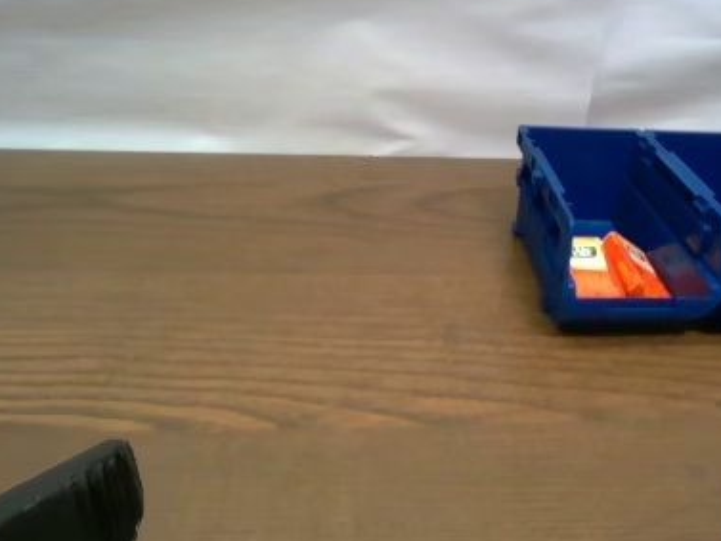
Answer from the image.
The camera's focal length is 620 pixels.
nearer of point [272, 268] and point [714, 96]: point [272, 268]
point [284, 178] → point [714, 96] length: 42.1 centimetres
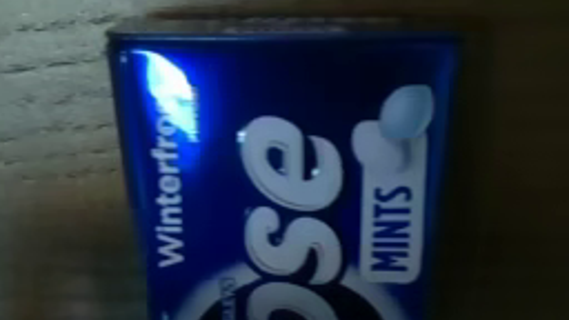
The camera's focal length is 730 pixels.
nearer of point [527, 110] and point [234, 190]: point [234, 190]
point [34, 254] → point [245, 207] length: 4.1 centimetres
